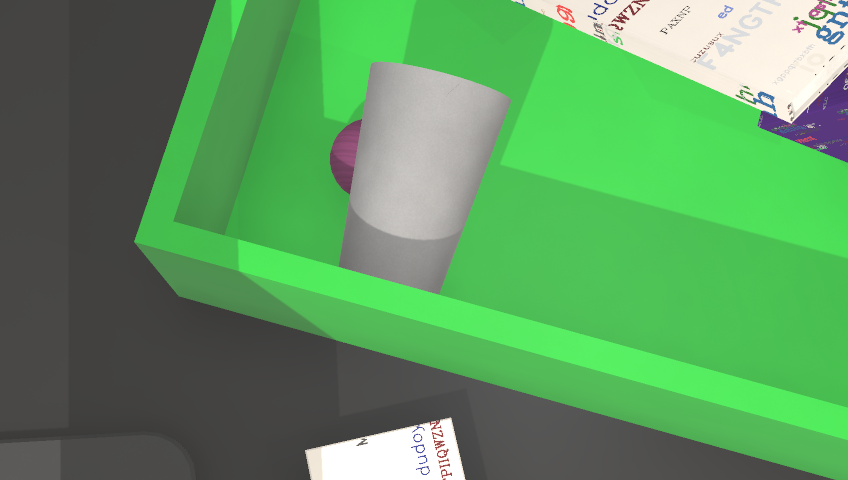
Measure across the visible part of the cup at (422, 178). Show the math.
True size: about 6.0 cm
Endpoints: (355, 160), (476, 193)
Size in pixels = sqrt((476 - 355)^2 + (193 - 160)^2) = 125 px
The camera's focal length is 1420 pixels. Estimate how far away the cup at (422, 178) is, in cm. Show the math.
Depth = focal length * true size / size in pixels = 1420 * 6.0 / 125 = 68.2 cm
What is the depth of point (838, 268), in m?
0.744
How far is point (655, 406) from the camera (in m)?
0.659
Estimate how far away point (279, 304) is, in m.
0.678
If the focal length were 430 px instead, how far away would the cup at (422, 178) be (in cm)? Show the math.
Depth = focal length * true size / size in pixels = 430 * 6.0 / 125 = 20.6 cm
